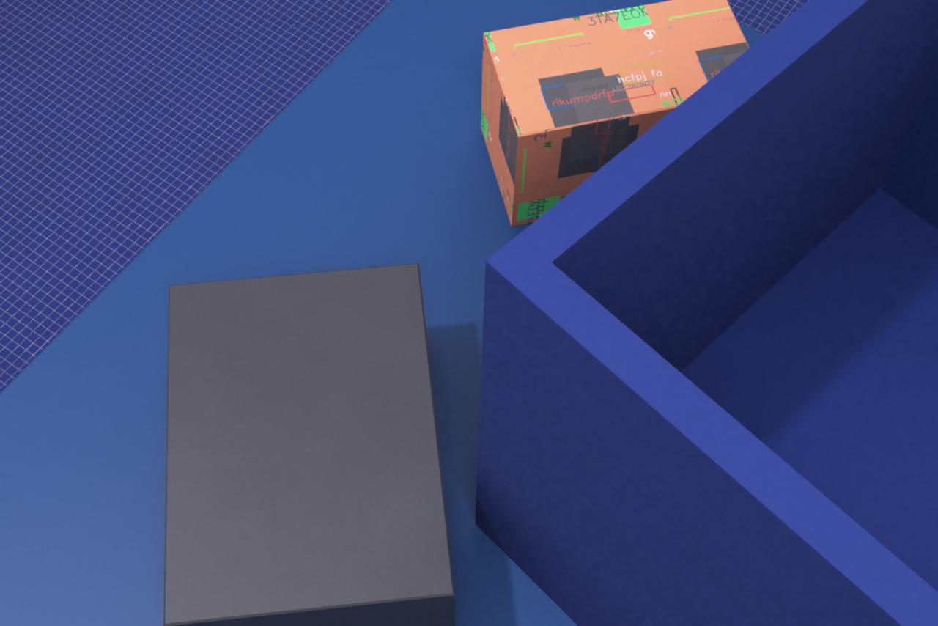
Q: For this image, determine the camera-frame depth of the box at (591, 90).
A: 22.9 in
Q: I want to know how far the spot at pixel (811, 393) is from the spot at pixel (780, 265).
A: 2.5 in
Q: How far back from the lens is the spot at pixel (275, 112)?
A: 61.4 in
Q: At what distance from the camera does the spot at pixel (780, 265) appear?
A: 23.3 in
